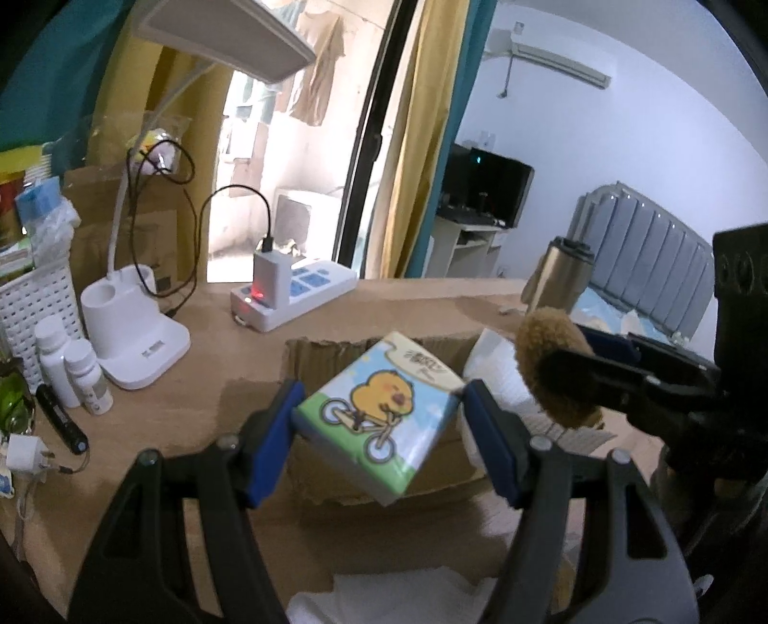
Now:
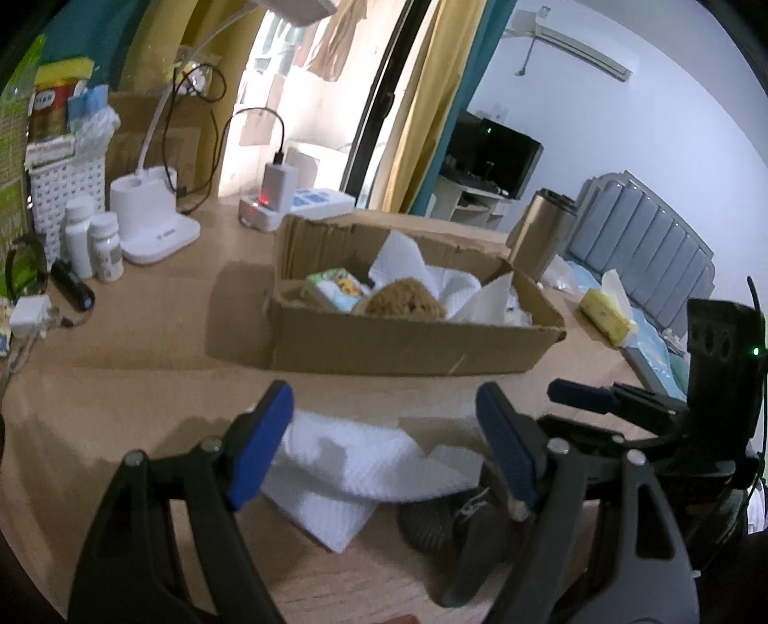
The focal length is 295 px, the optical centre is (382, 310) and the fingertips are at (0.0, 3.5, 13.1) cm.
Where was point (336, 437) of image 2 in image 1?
[383, 600]
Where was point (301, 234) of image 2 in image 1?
[307, 357]
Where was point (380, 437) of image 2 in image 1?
[424, 582]
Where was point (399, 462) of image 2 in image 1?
[448, 604]
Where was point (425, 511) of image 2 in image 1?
out of view
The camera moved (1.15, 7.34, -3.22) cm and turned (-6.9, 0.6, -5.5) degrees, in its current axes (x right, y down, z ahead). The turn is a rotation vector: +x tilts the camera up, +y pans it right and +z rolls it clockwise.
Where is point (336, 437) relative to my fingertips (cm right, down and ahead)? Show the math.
Same point in image 1: (383, 600)
Lens distortion: too large to triangulate
Depth ~ 15.3 cm
Right of the camera ~ -2.5 cm
Down from the camera ~ 7.1 cm
Offset = (right, down, depth) - fingertips = (-2.5, 7.1, 15.3) - (0.0, 3.5, 13.1) = (-2.5, 3.6, 2.2) cm
Between the fingers? no
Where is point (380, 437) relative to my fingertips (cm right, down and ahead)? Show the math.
Same point in image 1: (424, 582)
Lens distortion: too large to triangulate
Depth ~ 17.4 cm
Right of the camera ~ -0.1 cm
Down from the camera ~ 8.0 cm
Offset = (right, down, depth) - fingertips = (-0.1, 8.0, 17.4) - (0.0, 3.5, 13.1) = (-0.1, 4.5, 4.3) cm
Between the fingers? no
